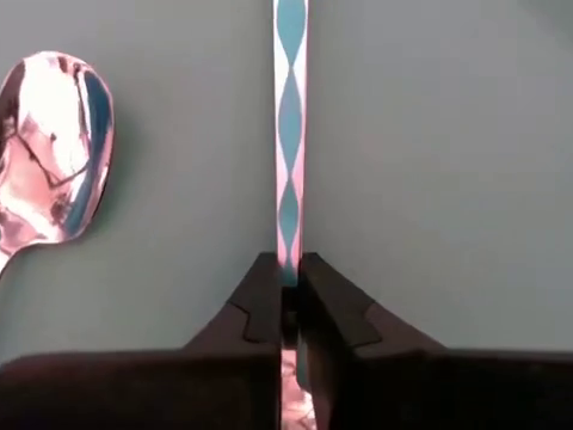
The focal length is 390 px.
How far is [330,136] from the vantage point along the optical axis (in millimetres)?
107

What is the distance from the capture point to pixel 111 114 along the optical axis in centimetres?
9.1

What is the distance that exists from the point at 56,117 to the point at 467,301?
115 mm

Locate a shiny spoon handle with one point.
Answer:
[290,142]

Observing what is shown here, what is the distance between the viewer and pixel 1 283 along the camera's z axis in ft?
0.32

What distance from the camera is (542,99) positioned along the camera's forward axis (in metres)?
0.11

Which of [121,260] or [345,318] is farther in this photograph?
[121,260]

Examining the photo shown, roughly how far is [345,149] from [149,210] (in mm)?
55

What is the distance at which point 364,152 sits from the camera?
0.353 feet

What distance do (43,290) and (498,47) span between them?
14.1cm

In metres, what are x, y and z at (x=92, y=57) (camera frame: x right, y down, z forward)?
(-0.054, -0.044, 0.103)

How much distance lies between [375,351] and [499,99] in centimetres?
8.6

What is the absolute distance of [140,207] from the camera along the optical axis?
10.1 centimetres

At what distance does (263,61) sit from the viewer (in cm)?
10.7

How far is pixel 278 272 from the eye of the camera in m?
0.09

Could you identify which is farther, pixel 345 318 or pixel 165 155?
pixel 165 155

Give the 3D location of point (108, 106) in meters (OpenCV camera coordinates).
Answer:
(-0.043, -0.026, 0.090)
